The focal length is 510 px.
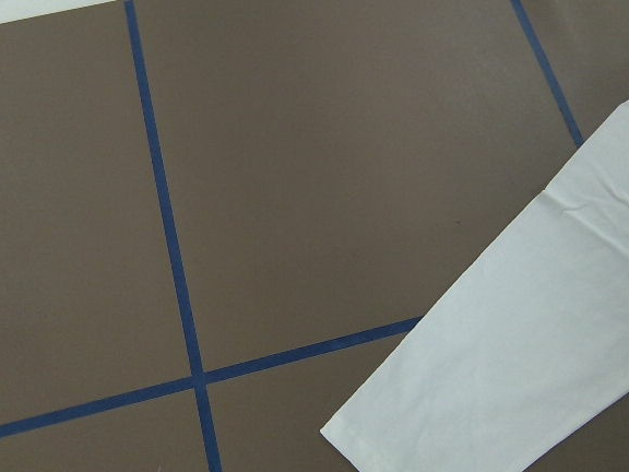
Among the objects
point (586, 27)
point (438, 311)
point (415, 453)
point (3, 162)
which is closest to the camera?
point (415, 453)

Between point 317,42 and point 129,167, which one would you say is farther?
point 317,42

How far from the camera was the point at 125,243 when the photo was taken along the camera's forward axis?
1.501ft

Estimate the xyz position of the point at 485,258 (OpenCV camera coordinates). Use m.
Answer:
(0.155, 0.020, 0.460)

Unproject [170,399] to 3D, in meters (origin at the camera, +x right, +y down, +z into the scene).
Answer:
(-0.119, 0.135, 0.417)

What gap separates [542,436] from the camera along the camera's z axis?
1.358 ft

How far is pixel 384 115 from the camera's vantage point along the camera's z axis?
0.503 metres

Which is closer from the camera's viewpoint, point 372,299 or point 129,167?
point 372,299

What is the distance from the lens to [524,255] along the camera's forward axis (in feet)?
1.515

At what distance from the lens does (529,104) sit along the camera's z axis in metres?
0.511

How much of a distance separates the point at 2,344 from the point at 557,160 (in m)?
0.530

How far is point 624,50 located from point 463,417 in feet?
1.362

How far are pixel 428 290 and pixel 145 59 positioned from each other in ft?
1.181

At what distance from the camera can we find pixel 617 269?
1.506 ft

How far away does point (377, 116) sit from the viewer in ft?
1.650

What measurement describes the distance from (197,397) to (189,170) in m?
0.206

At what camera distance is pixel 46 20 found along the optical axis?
53.0 cm

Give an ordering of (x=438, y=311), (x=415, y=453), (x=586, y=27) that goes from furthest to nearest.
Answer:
(x=586, y=27)
(x=438, y=311)
(x=415, y=453)

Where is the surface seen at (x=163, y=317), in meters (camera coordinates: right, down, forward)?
(-0.131, 0.070, 0.438)

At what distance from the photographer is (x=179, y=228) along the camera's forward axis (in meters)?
0.463

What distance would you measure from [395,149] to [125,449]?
35.6 centimetres

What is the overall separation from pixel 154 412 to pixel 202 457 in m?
0.054

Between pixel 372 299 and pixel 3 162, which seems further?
pixel 3 162
